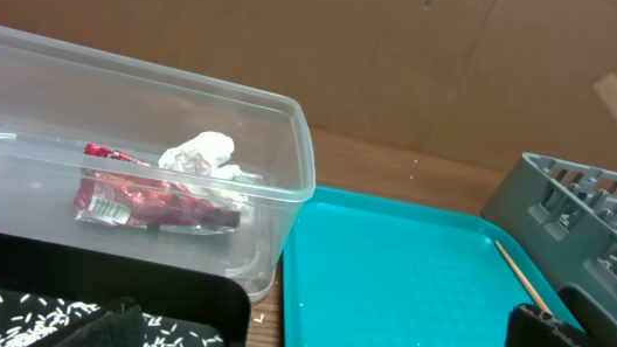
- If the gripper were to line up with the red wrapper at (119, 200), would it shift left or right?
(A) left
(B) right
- (A)
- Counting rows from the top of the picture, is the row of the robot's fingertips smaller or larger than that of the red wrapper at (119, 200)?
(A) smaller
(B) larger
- (B)
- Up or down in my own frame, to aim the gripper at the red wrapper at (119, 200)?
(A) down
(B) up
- (A)
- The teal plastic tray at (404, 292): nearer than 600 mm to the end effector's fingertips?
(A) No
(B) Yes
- (B)
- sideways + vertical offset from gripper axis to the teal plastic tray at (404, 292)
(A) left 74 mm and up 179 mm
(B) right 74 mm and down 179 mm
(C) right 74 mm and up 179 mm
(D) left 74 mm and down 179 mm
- (B)
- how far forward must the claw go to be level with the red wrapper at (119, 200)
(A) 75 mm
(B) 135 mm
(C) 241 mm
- (B)
